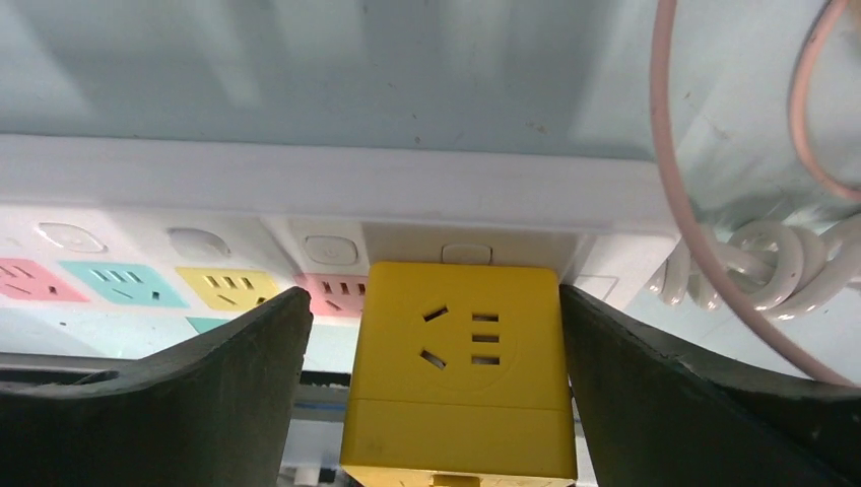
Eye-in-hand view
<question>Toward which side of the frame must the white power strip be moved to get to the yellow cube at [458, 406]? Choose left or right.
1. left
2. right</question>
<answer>2</answer>
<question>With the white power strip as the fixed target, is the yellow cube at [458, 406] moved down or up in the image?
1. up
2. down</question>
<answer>1</answer>
